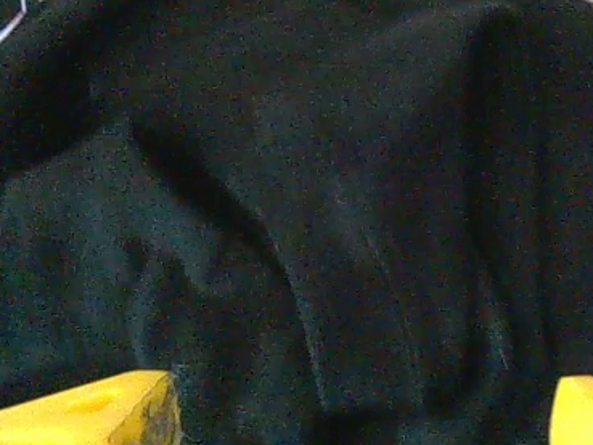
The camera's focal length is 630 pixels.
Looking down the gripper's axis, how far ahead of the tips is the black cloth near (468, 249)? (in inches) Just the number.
2.4

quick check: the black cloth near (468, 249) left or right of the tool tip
right

